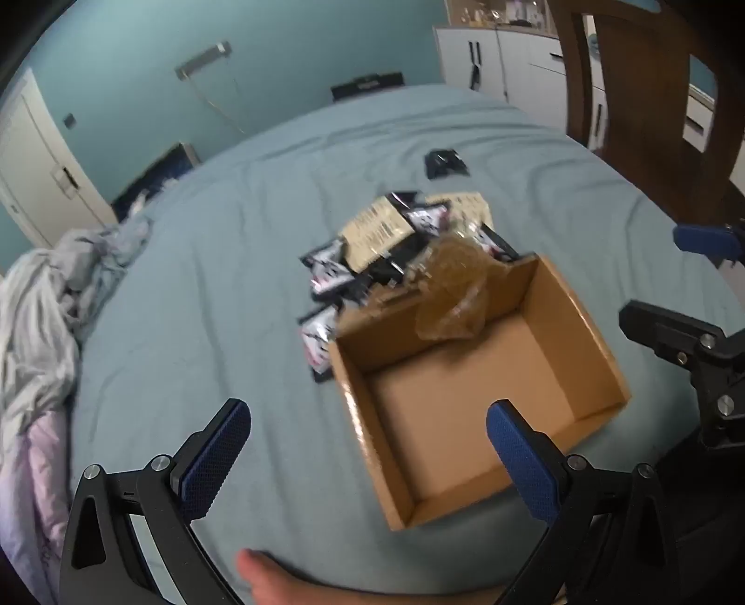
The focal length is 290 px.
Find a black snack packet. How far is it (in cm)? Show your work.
Position in the image: (316, 326)
Endpoints: (312, 375), (319, 309)
Span in the image = √((319 - 312)² + (375 - 309)²) = 66 px
Physical span ≈ 6.3 cm
Distance from the camera = focal length · physical span / span in the image = 290 · 6.3 / 66 = 27.7 cm
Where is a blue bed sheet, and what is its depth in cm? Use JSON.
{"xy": [198, 328], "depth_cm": 32.9}
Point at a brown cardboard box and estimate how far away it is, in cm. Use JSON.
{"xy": [417, 398], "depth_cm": 23.6}
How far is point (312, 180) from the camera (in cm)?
45.7
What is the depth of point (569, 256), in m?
0.271
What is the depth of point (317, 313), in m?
0.273
